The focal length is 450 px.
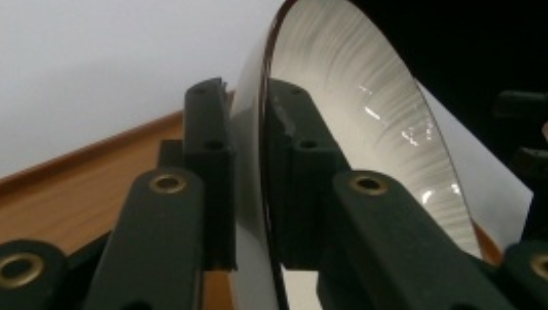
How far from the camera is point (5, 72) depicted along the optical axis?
246 mm

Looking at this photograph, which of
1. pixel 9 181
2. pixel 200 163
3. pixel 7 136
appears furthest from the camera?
pixel 7 136

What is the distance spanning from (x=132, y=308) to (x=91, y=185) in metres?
0.204

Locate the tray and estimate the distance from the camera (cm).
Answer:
(64, 191), 22.6 cm

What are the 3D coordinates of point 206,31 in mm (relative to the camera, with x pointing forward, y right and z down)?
(396, -62, -112)

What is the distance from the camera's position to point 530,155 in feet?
1.259

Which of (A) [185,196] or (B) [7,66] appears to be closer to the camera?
(A) [185,196]

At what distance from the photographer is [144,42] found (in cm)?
33.8

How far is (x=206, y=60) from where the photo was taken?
372mm

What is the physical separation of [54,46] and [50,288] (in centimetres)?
27.1

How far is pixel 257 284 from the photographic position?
8.9cm

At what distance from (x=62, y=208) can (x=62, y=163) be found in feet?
0.080

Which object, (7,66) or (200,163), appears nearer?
(200,163)

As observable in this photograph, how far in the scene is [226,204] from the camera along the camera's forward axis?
8.6 cm

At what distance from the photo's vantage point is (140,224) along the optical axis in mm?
65

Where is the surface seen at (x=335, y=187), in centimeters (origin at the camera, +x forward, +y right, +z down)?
(7.8, 1.0, 0.5)

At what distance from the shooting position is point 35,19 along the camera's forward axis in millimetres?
284

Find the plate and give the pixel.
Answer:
(378,124)

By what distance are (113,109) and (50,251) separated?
237mm
